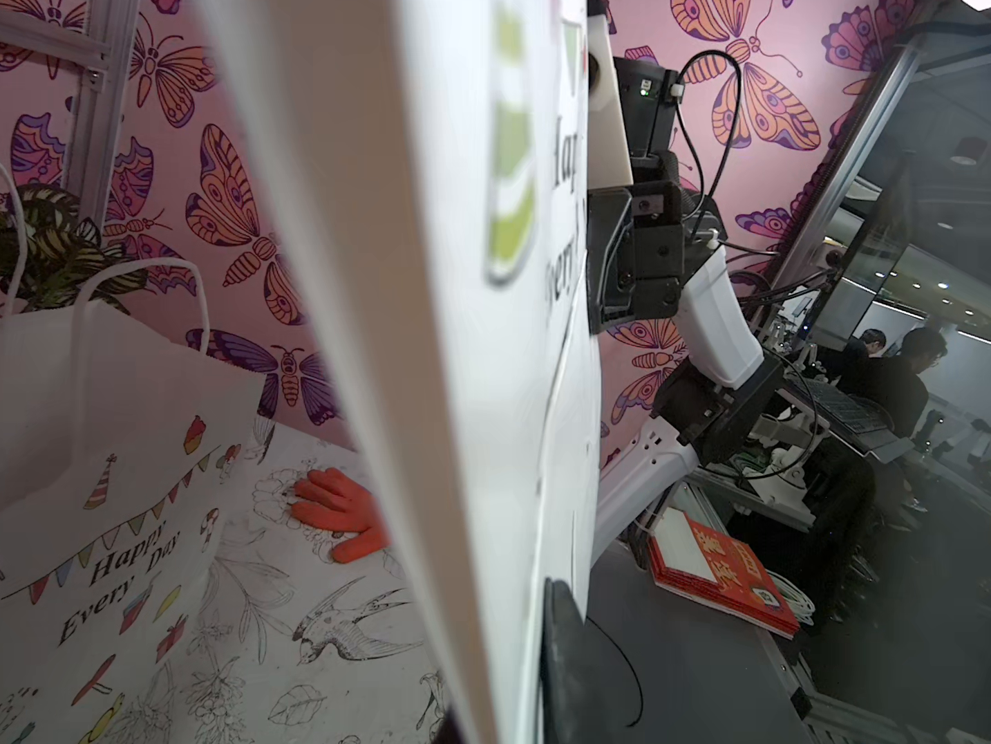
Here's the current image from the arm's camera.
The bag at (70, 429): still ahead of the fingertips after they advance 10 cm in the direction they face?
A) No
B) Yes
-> B) Yes
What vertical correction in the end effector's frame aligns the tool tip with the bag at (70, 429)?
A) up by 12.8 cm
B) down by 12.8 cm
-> B) down by 12.8 cm
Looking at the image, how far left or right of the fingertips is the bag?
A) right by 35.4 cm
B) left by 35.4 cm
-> B) left by 35.4 cm
